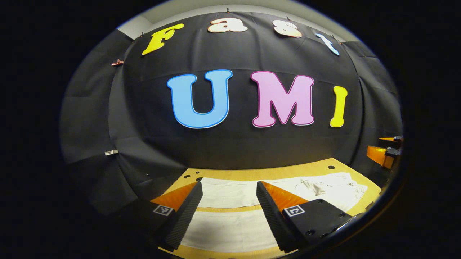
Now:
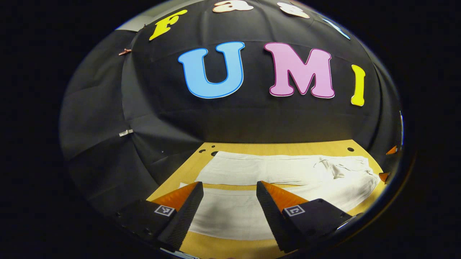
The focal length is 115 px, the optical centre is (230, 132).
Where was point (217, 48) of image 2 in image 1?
[206, 75]
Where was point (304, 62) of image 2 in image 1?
[287, 91]
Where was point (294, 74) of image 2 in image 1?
[276, 105]
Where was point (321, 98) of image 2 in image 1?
[301, 125]
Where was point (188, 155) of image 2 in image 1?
[173, 180]
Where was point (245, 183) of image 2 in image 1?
[231, 206]
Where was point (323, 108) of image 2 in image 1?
[302, 134]
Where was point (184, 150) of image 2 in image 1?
[169, 174]
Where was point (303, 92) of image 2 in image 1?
[284, 121]
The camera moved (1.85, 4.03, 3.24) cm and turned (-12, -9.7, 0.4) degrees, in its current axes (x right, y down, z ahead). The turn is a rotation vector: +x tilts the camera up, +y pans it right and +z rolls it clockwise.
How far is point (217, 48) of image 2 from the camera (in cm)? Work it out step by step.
In image 1: (206, 75)
Lens distortion: too large to triangulate
Depth ≈ 39.0 cm
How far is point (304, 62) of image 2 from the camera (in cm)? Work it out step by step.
In image 1: (287, 91)
Lens distortion: too large to triangulate
Depth ≈ 34.1 cm
